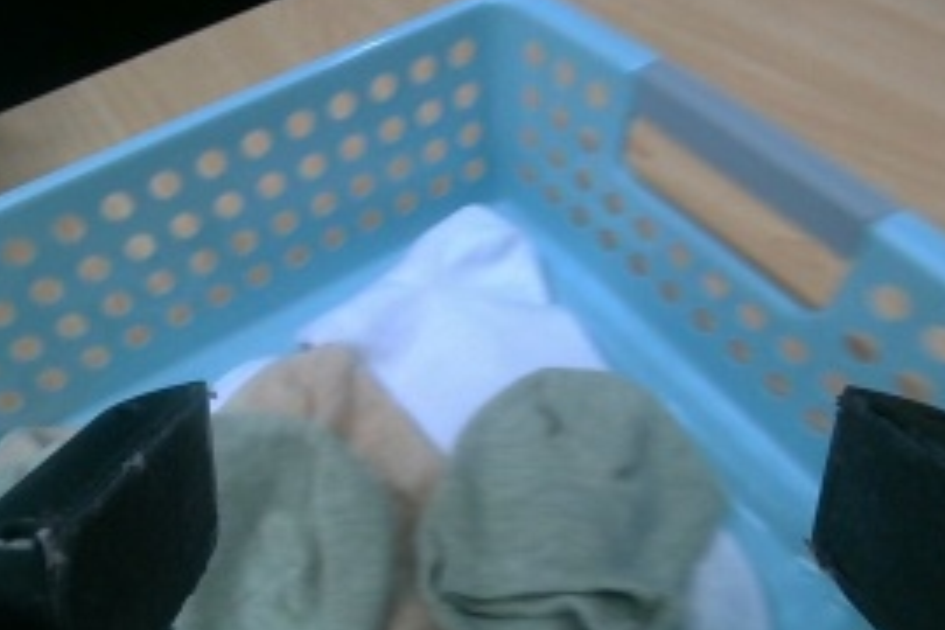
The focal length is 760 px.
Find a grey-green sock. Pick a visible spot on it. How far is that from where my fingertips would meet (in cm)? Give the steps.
Where the fingertips would meet: at (499, 435), depth ≈ 11.2 cm
Grey-green sock: at (579, 505), depth ≈ 18.6 cm
Ahead = object depth − fingertip depth = 18.6 − 11.2 = 7.4 cm
Right of the fingertips ≈ 2.5 cm
Down from the fingertips ≈ 2.1 cm
Total distance = √(ahead² + right² + down²) = √(7.4² + 2.5² + 2.1²) = 8.1 cm
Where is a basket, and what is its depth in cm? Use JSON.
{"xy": [138, 274], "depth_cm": 23.8}
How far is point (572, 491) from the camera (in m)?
0.190
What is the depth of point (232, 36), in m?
0.407
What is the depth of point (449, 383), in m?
0.239
